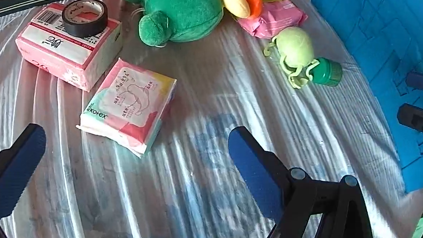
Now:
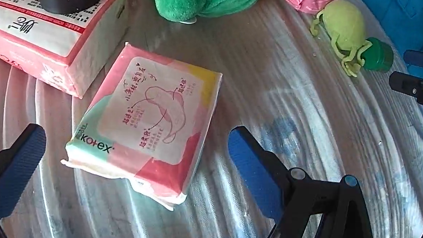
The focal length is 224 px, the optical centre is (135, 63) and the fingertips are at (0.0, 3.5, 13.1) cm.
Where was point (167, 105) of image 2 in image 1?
[139, 95]
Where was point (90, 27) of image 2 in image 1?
[97, 47]
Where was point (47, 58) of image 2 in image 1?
[70, 64]
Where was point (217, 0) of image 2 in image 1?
[179, 32]
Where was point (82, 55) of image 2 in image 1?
[91, 64]
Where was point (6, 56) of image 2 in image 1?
[37, 61]
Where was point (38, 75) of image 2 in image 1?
[60, 75]
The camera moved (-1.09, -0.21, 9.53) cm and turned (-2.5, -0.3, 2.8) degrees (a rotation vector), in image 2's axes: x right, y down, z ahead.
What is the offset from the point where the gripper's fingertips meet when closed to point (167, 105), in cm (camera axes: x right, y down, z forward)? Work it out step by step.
Same point in image 1: (139, 95)
Lens distortion: small
With the camera's turn undone = (139, 95) rotated by (2.5, 0.3, -2.8) degrees = (141, 85)
Parallax in x = 141 - 167 = -26 px
Pixels from centre = 141 - 135 = 6 px
Depth = (focal length * move right - pixels from centre * move ahead) / parallax = (224 * (-1.09) - 6 * 9.53) / (-26) = (-244.16 - 57.18) / (-26) = -301.34 / (-26) = 11.6 cm
Right of the camera = (x - centre x) * depth / focal length = (167 - 135) * 11.6 / 224 = 1.7 cm
Down from the camera = (y - centre y) * depth / focal length = (105 - 63) * 11.6 / 224 = 2.2 cm
Offset = (right, down, depth) - fingertips = (1.7, 2.2, 11.6) - (0.0, 3.5, 13.1) = (1.7, -1.3, -1.5) cm
Is that point where the fingertips would close? maybe
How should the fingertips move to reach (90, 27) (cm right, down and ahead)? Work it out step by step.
Same point in image 1: (97, 47)
Lens distortion: small
With the camera's turn undone = (97, 47) rotated by (2.5, 0.3, -2.8) degrees = (97, 39)
Parallax in y = 39 - 27 = 12 px
Pixels from centre = 39 - 63 = -24 px
Depth = (focal length * move down - pixels from centre * move ahead) / parallax = (224 * (-0.21) - (-24) * 9.53) / 12 = (-47.04 - (-228.72)) / 12 = 181.68 / 12 = 15.1 cm
Right of the camera = (x - centre x) * depth / focal length = (90 - 135) * 15.1 / 224 = -3.0 cm
Down from the camera = (y - centre y) * depth / focal length = (27 - 63) * 15.1 / 224 = -2.4 cm
Offset = (right, down, depth) - fingertips = (-3.0, -2.4, 15.1) - (0.0, 3.5, 13.1) = (-3.0, -5.9, 2.0) cm
Is that point where the fingertips would close? no
